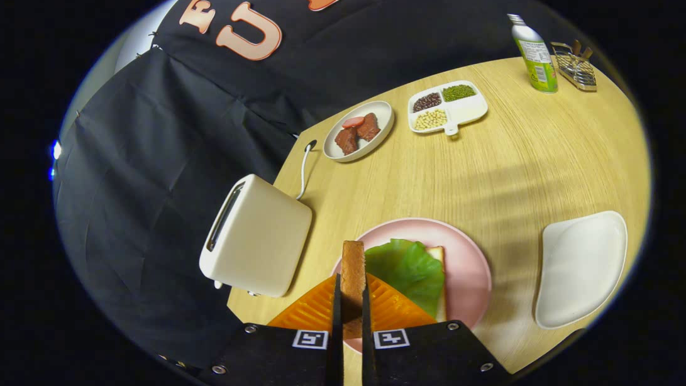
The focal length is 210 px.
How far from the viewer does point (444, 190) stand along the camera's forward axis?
26.4 cm

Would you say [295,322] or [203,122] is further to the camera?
[203,122]

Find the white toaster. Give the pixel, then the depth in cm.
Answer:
(255, 238), 30.7 cm

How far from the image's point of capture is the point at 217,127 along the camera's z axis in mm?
850

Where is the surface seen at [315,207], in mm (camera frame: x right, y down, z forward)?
(-58, 36, 441)

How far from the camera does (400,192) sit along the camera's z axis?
1.031ft

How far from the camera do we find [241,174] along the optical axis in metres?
0.955

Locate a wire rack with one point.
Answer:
[576, 66]

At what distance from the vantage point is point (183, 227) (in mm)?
720

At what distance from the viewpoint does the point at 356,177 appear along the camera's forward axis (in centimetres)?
40.9

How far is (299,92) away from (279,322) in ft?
3.200

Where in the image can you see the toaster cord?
(303,166)

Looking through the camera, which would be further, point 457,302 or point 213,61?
point 213,61

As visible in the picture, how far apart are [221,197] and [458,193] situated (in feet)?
3.172

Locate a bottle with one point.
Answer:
[535,55]

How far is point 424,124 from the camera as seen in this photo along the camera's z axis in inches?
13.51

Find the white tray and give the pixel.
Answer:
(582, 266)

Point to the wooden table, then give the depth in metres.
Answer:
[510, 165], 0.206 metres

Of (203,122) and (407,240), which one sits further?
(203,122)

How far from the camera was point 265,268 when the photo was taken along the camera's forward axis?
311mm

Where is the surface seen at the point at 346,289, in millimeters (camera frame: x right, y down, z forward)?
(1, 70, 118)

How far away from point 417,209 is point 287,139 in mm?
951

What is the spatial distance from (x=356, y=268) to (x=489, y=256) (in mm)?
157
